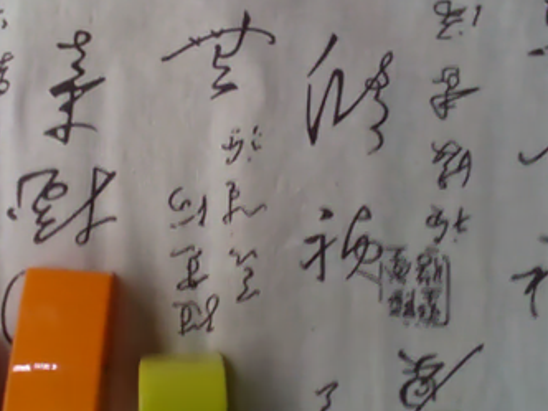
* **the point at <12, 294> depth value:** 278 millimeters
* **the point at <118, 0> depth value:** 289 millimeters
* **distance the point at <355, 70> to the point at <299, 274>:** 84 millimeters
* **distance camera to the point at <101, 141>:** 286 millimeters
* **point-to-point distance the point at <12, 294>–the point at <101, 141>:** 69 millimeters
